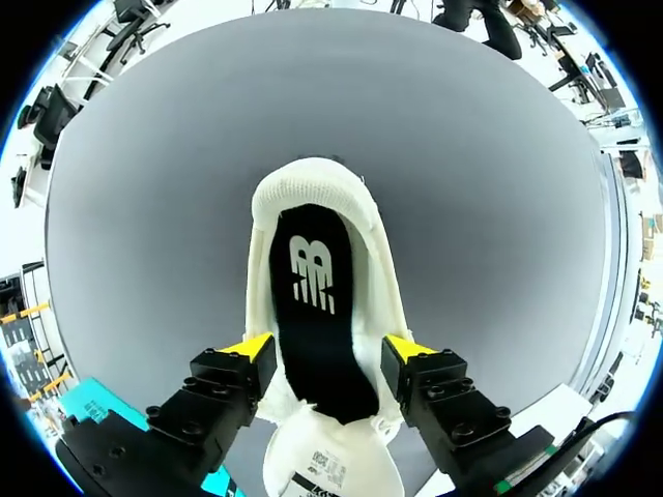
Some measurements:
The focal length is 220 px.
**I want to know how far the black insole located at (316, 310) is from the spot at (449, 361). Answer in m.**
approx 0.103 metres

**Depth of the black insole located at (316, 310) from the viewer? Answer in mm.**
Approximately 157 millimetres.

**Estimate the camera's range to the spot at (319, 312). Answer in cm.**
About 15.7 centimetres from the camera.

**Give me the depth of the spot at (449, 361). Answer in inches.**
I'd say 2.8 inches.

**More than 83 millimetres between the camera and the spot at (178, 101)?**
Yep

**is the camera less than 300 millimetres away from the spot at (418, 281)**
Yep

